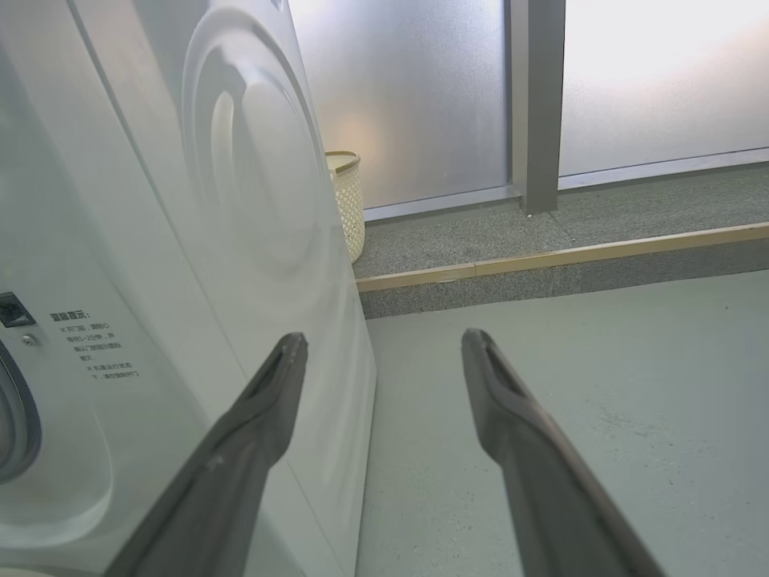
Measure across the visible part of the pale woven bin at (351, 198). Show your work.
Real span ≈ 24.6 cm
Edges: (341, 151), (363, 246)
Span in pixels = sqrt((363 - 341)^2 + (246 - 151)^2) = 98 px
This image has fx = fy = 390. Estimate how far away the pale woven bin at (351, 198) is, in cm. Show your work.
Depth = focal length * real span / span in pixels = 390 * 24.6 / 98 = 97.9 cm
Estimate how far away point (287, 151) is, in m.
0.44
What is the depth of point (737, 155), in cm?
111.9
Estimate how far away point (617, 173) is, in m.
1.16
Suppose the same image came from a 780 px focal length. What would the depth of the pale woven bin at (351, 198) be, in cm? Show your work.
Depth = focal length * real span / span in pixels = 780 * 24.6 / 98 = 195.8 cm
